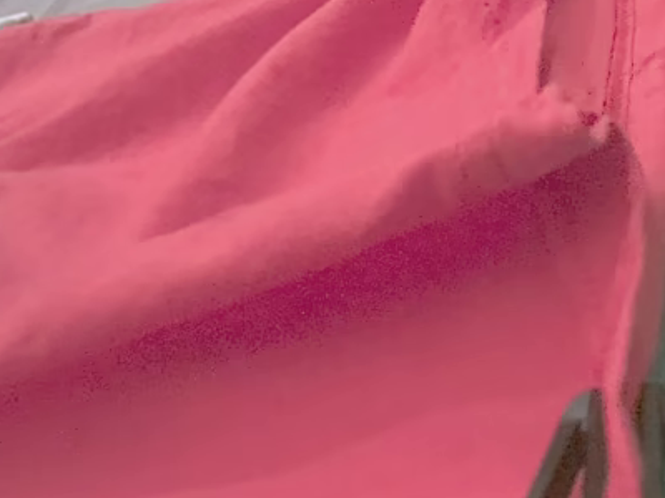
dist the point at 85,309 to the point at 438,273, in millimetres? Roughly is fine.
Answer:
62mm
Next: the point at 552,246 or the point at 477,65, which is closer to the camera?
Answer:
the point at 552,246
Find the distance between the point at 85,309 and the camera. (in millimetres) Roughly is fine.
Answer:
163mm
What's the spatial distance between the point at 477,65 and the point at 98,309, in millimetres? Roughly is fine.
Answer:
88mm
